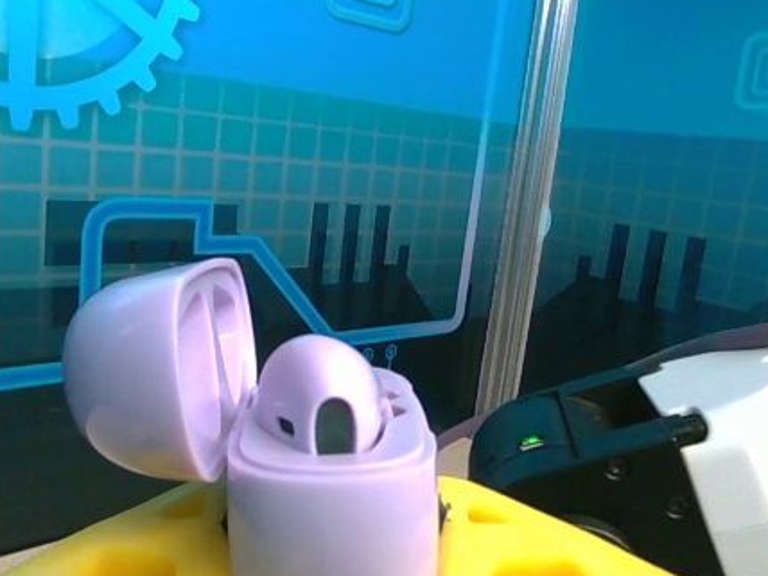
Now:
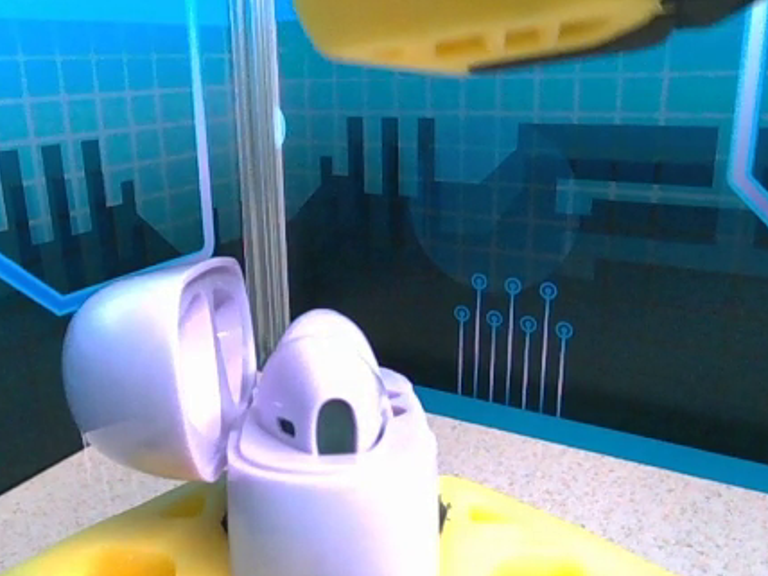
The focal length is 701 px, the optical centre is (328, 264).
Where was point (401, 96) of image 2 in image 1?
[674, 213]
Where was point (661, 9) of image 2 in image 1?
moved
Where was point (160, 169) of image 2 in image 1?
[433, 240]
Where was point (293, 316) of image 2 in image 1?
[520, 400]
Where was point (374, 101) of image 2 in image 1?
[645, 213]
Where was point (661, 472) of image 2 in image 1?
out of view
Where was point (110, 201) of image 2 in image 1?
[387, 260]
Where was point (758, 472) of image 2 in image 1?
out of view
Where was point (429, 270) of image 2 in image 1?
hidden
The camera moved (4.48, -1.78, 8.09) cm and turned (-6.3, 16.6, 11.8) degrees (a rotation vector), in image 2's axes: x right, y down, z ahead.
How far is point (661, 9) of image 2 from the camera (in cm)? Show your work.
Same point in image 1: it moved, so can't triangulate
Depth ≈ 11.8 cm
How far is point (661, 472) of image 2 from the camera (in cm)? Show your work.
Same point in image 1: out of view, so can't triangulate
Depth ≈ 60.9 cm
